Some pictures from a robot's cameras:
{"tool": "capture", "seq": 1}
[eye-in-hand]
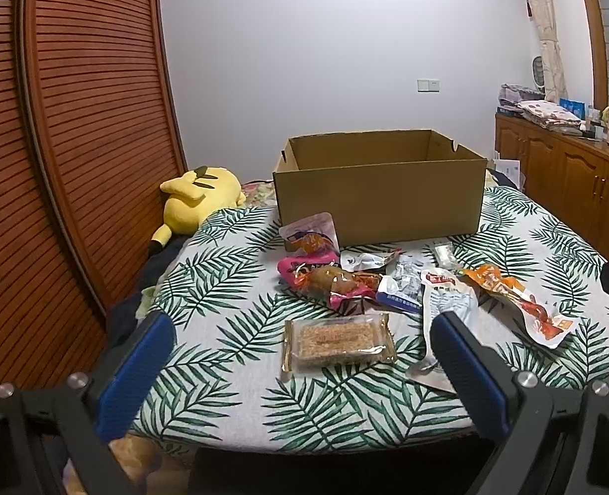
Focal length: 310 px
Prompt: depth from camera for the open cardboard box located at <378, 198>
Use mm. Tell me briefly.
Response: About 409 millimetres.

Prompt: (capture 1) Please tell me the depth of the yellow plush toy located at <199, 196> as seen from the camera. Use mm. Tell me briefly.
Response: 1034 millimetres or so.

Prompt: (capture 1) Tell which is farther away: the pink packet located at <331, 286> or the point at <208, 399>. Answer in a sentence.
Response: The pink packet located at <331, 286> is further away.

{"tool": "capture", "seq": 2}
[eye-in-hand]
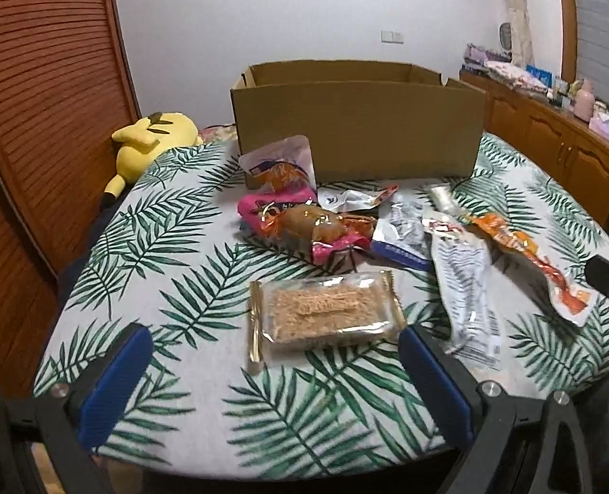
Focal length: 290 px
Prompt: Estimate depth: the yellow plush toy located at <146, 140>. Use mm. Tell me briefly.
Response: Approximately 805 millimetres.

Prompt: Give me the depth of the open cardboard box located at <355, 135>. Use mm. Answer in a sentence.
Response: The camera is 307 millimetres from the open cardboard box located at <355, 135>.

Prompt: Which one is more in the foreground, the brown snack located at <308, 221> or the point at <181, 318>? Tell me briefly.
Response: Looks like the point at <181, 318>.

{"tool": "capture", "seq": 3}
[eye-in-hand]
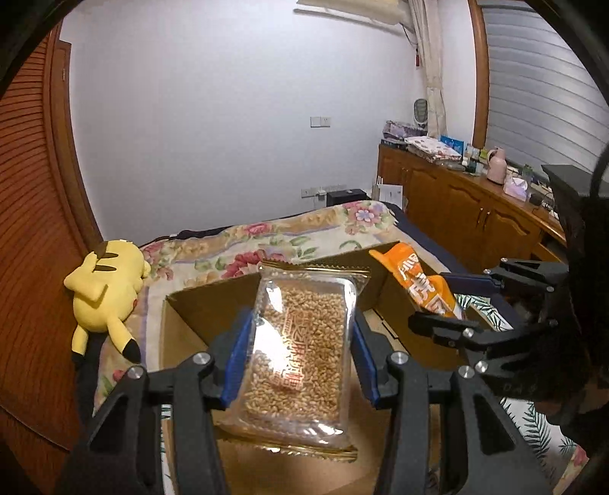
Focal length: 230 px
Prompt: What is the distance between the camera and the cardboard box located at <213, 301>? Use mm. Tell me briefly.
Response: Approximately 247 millimetres.

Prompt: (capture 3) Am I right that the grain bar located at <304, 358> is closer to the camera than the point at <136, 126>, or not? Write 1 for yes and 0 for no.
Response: 1

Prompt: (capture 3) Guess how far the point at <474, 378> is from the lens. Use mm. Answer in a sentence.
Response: It's about 58 millimetres away.

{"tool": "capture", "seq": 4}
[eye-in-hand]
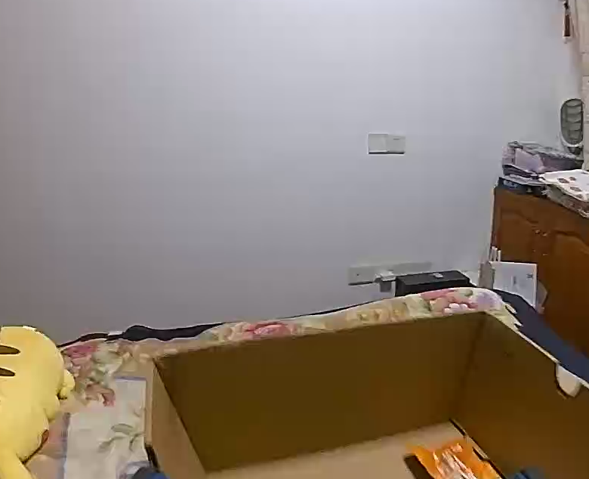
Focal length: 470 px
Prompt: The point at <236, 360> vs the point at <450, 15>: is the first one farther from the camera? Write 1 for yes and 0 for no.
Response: 0

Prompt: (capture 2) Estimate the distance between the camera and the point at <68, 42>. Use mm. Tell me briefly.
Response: Approximately 490 millimetres.

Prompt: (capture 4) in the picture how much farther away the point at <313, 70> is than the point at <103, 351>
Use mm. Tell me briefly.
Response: Just about 776 millimetres.

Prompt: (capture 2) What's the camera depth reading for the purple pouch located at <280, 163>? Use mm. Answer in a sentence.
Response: The depth is 274 millimetres.

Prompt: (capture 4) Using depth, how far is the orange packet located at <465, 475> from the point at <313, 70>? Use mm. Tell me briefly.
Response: Estimated: 1806 millimetres.

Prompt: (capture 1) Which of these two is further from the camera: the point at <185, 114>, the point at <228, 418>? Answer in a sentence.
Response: The point at <185, 114> lies farther out.

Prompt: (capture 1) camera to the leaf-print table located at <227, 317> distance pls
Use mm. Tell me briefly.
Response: Roughly 345 millimetres from the viewpoint.

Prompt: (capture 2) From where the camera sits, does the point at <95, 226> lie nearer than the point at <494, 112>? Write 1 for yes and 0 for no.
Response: 1

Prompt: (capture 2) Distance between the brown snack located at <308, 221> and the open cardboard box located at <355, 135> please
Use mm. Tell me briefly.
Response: ~135 millimetres

